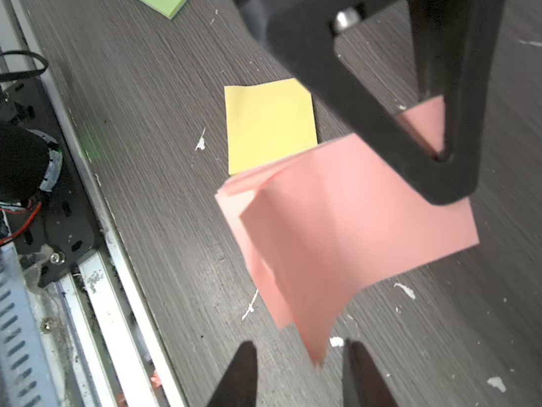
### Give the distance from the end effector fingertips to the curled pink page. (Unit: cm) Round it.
4 centimeters.

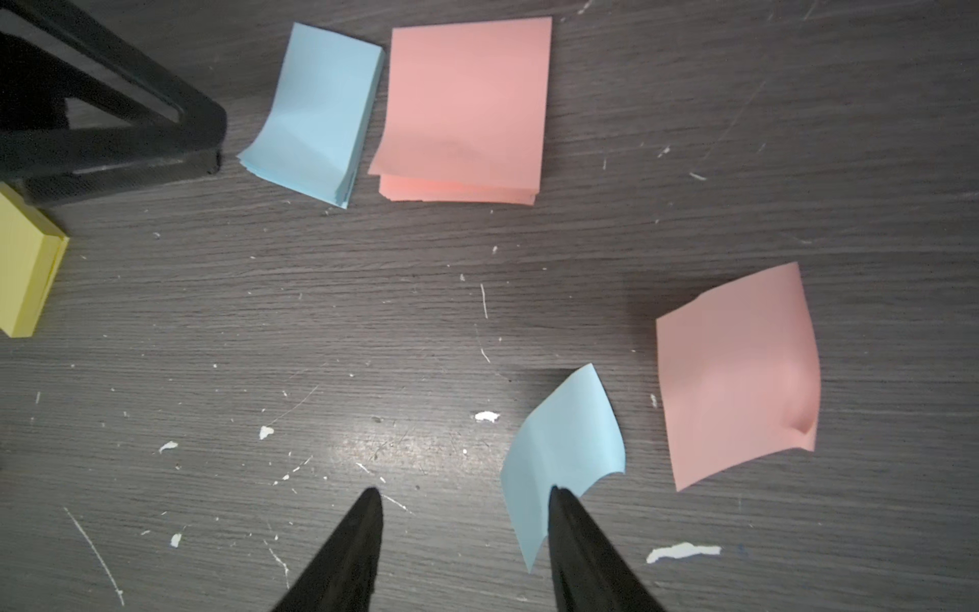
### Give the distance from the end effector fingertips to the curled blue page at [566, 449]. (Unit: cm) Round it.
9 centimeters.

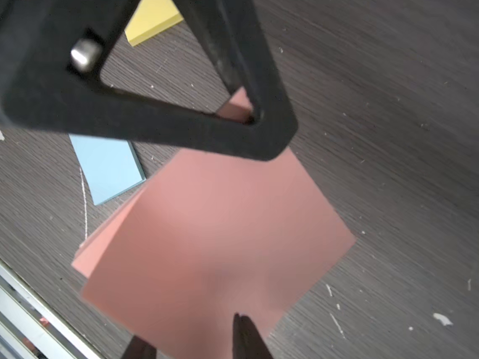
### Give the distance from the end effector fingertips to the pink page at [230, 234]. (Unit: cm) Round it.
3 centimeters.

